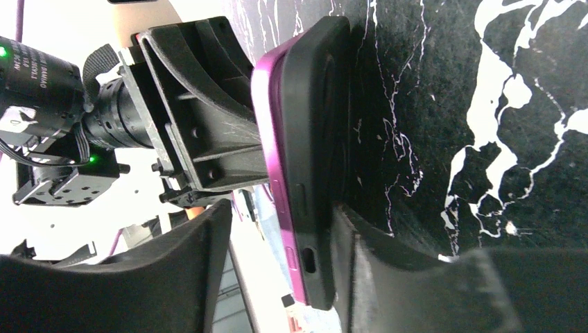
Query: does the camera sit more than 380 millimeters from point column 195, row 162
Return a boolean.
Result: False
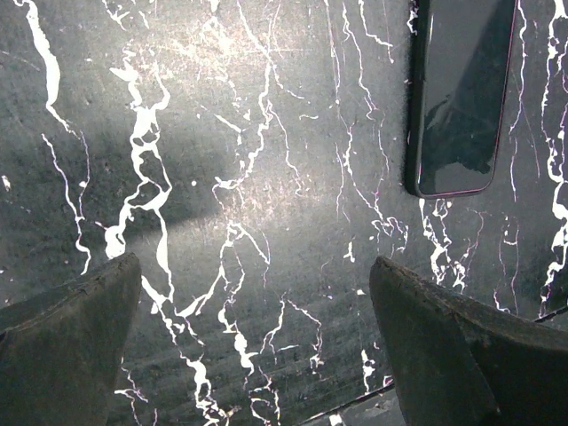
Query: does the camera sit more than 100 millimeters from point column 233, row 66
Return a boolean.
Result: True
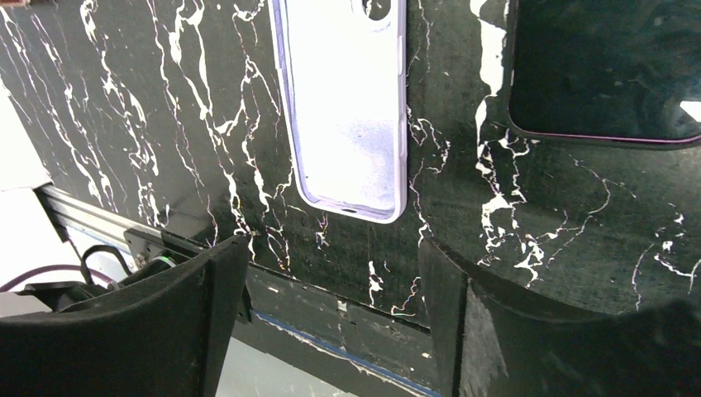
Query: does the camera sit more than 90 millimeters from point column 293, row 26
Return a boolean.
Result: True
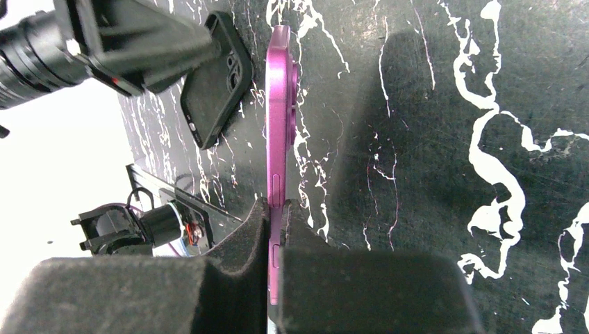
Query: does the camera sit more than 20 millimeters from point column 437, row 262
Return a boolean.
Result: True
